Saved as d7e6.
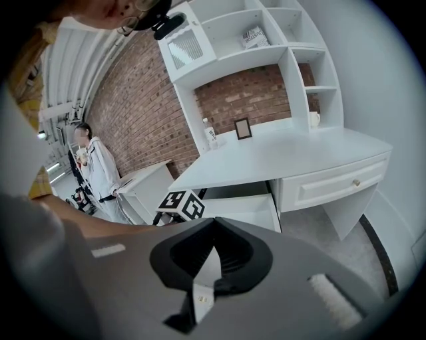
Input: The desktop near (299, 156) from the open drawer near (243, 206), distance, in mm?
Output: 282
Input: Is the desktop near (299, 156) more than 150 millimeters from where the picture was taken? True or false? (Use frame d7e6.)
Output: true
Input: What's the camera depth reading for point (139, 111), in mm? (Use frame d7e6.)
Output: 936
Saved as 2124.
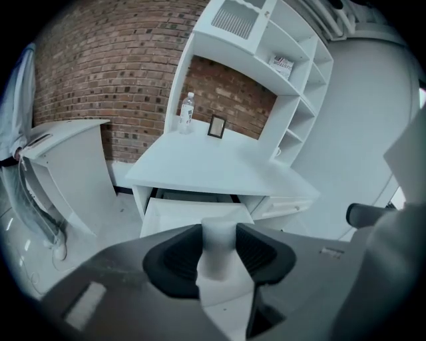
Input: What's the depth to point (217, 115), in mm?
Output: 648
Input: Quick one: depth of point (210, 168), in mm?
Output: 305
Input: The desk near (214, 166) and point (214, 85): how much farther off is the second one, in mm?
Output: 261
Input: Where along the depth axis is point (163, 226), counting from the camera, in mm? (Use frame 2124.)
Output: 288
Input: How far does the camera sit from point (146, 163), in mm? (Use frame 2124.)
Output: 224
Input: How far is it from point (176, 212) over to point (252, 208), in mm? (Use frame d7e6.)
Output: 318
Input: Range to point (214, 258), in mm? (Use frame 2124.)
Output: 93
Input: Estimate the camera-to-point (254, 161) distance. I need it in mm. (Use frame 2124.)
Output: 522
